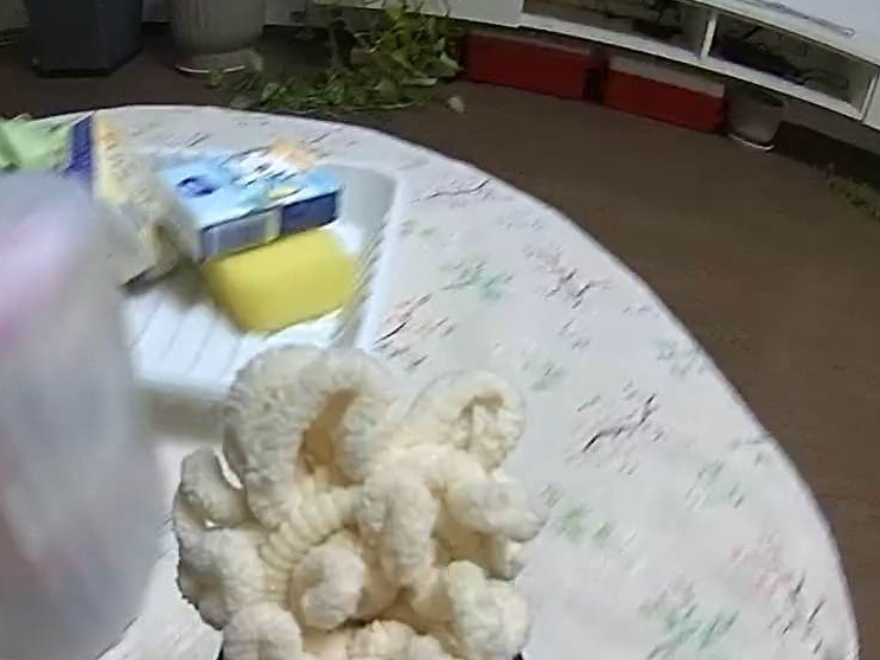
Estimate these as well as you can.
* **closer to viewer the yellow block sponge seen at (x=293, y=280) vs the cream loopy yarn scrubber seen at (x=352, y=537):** The cream loopy yarn scrubber
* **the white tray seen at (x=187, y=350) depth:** 32 cm
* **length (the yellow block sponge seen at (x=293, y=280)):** 7 cm
